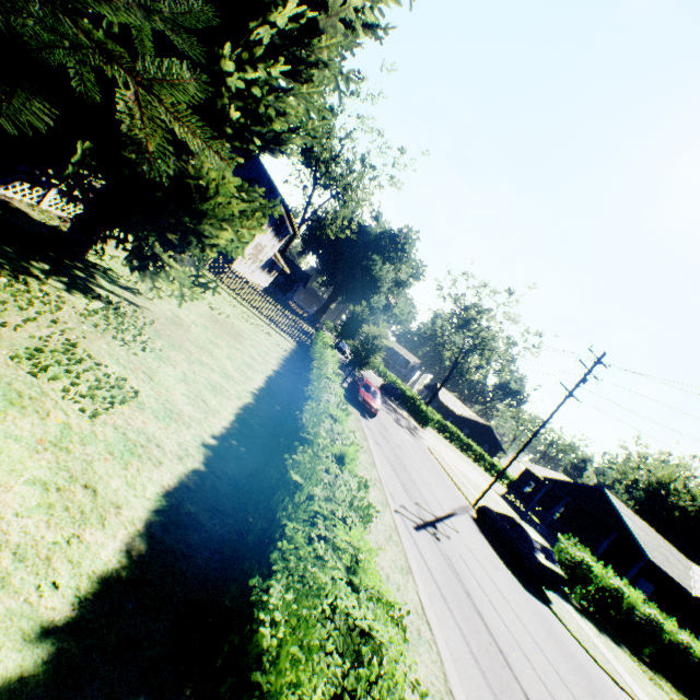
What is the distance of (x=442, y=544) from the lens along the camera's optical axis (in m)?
11.3

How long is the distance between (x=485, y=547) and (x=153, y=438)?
47.6 ft

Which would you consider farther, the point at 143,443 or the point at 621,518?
the point at 621,518

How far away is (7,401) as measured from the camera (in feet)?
14.2

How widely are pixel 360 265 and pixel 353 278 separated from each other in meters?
3.07

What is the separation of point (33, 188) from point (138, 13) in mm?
8365

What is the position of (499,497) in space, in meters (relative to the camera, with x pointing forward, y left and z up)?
(37.44, -15.97, -15.74)

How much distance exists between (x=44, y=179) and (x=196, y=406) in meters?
9.64

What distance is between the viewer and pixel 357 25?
9.97m

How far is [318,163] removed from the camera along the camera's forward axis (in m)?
46.0

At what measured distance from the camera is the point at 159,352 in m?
8.62

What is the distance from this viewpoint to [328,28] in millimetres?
8977

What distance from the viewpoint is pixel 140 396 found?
21.2ft

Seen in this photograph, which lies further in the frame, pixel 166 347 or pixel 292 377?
pixel 292 377

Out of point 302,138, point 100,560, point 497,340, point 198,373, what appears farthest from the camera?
point 497,340

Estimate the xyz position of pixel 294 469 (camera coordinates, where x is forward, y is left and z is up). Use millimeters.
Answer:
(4555, 719, -1559)

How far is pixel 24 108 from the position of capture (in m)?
1.65

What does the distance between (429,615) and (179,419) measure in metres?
6.16

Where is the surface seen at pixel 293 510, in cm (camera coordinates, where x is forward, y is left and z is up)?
(353, 57, -162)

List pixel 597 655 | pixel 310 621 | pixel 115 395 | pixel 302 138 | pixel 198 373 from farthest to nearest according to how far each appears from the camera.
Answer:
pixel 597 655
pixel 302 138
pixel 198 373
pixel 115 395
pixel 310 621

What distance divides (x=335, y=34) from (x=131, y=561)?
11.8 metres

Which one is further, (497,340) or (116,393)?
(497,340)

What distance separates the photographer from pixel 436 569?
9305 millimetres
